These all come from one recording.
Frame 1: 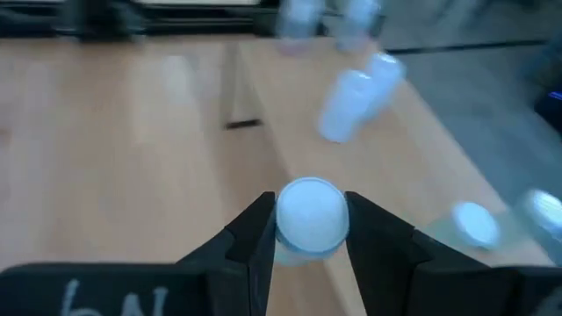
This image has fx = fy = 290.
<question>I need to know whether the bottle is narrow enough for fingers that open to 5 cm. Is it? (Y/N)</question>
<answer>Y</answer>
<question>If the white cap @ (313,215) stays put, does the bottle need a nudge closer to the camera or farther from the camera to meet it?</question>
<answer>closer</answer>
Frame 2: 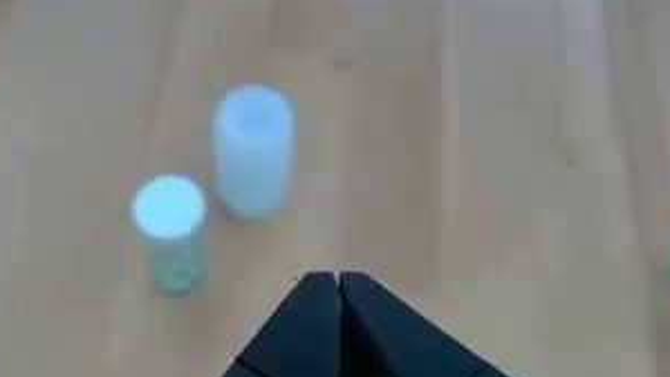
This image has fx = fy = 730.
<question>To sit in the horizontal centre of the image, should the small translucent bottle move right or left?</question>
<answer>right</answer>
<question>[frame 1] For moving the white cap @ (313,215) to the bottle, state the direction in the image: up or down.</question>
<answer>up</answer>
